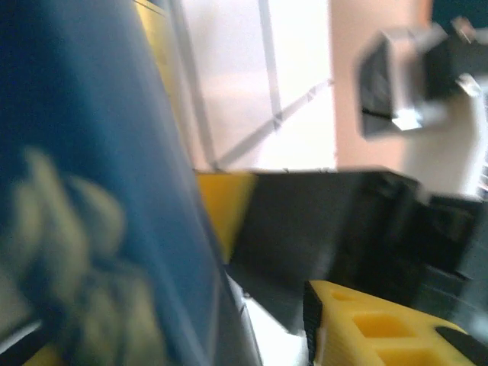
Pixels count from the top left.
Question: If someone meant to list the black book near (x=305, y=237) and the yellow book near (x=225, y=207) from right to left but mistakenly went left to right, which would they name first, the black book near (x=305, y=237) or the yellow book near (x=225, y=207)?
Answer: The yellow book.

Question: Held up as a printed transparency and seen from its printed side, which side of the yellow book near (x=225, y=207) would the black book near (x=305, y=237) be on, right or left?
Answer: Right.

